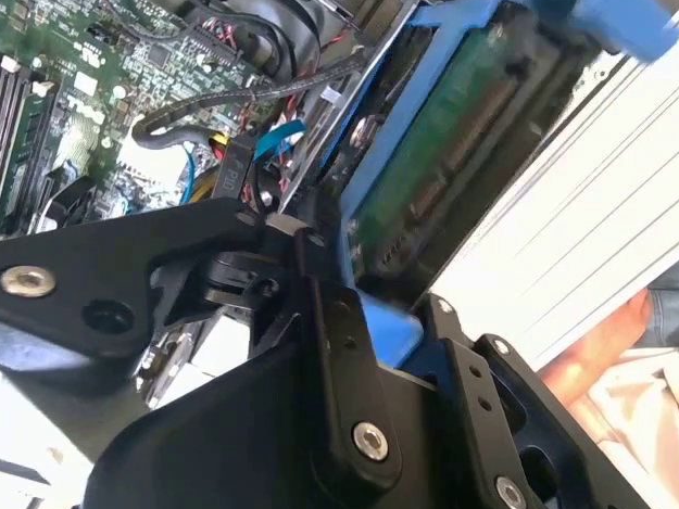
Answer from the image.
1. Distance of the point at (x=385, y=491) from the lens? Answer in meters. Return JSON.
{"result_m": 0.060}
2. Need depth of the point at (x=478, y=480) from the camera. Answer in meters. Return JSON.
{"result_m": 0.068}
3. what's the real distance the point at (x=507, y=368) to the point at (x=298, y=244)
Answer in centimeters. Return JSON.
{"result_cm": 6.2}
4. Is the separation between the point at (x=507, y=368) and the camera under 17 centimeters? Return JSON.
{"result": true}
